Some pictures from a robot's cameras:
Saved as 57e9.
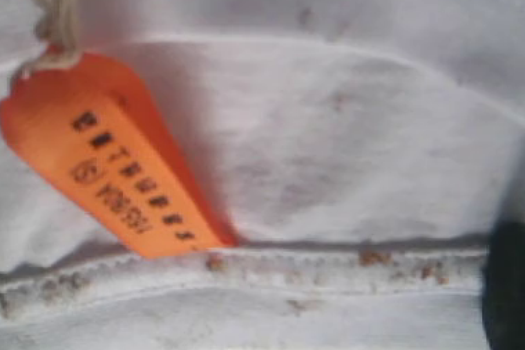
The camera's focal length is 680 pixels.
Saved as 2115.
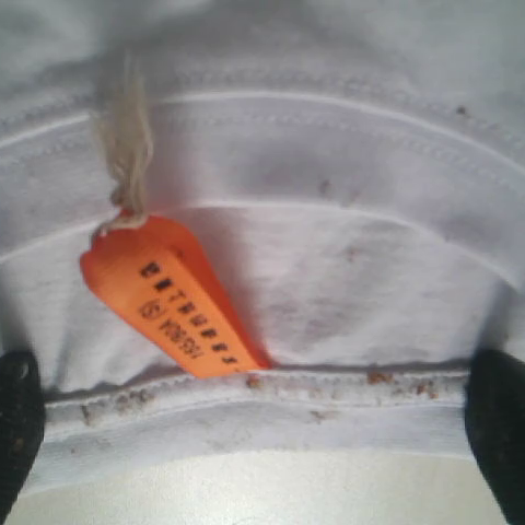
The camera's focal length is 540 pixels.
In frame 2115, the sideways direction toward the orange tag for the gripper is left.
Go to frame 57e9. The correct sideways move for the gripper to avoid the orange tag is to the right.
